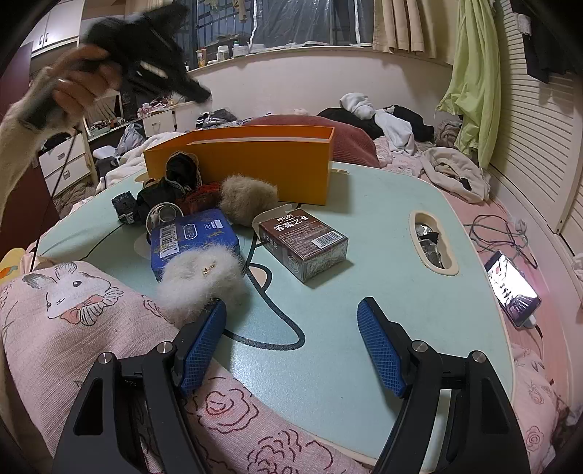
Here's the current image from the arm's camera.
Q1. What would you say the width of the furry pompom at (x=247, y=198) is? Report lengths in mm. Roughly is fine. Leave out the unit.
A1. 49

